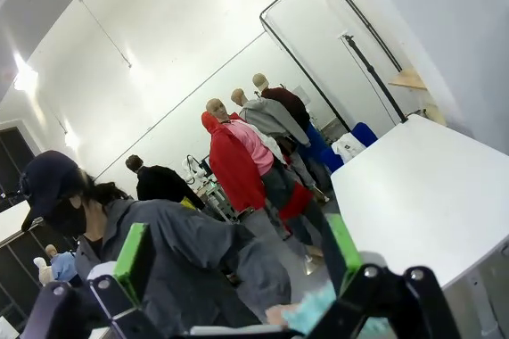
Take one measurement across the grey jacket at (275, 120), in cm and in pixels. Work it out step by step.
True size ≈ 76.2 cm
Edge pixels: (248, 101), (308, 143)
Size in the image = √((308 - 248)² + (143 - 101)²) = 73 px
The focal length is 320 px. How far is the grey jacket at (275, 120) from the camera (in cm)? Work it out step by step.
Depth = focal length · true size / size in the image = 320 · 76.2 / 73 = 334.0 cm
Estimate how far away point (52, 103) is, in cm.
568.6
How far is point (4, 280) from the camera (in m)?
5.009
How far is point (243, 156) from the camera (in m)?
2.453
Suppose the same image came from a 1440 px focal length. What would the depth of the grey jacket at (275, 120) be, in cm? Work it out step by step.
Depth = focal length · true size / size in the image = 1440 · 76.2 / 73 = 1503.1 cm
